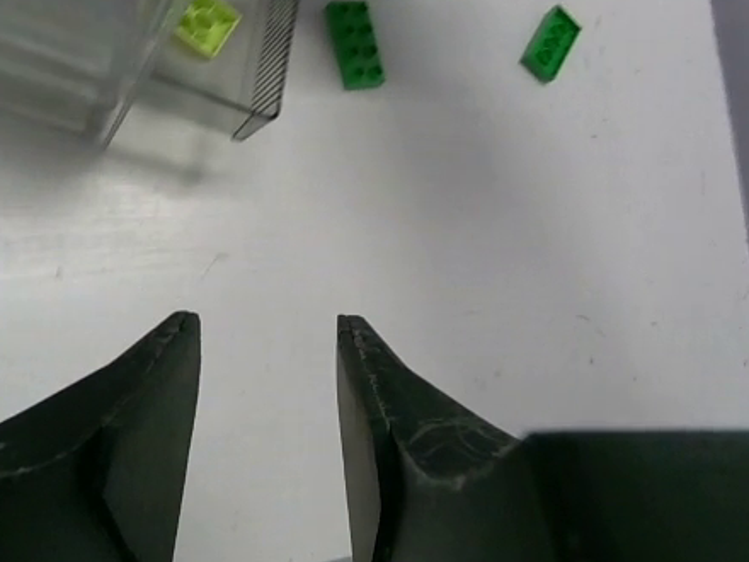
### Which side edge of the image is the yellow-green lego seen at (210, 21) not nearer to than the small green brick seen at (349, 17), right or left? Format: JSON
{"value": "right"}

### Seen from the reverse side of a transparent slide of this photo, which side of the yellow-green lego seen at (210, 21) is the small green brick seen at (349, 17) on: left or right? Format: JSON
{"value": "left"}

